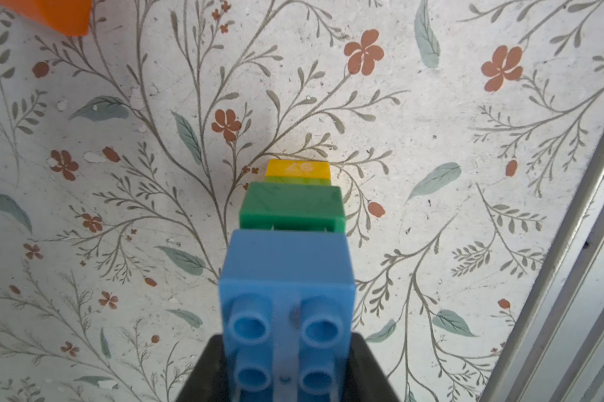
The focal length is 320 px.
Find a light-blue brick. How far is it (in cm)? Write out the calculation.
Location: (288, 274)
Edges: (224, 344), (349, 344)
Size in the image = 349 − 224 = 125 px
Physical size ≈ 3.0 cm
Depth = focal length × physical size ÷ size in the image = 320 × 3.0 ÷ 125 = 7.7 cm
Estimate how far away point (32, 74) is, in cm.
15.4
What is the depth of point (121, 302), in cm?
21.1
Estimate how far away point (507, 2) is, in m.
0.13
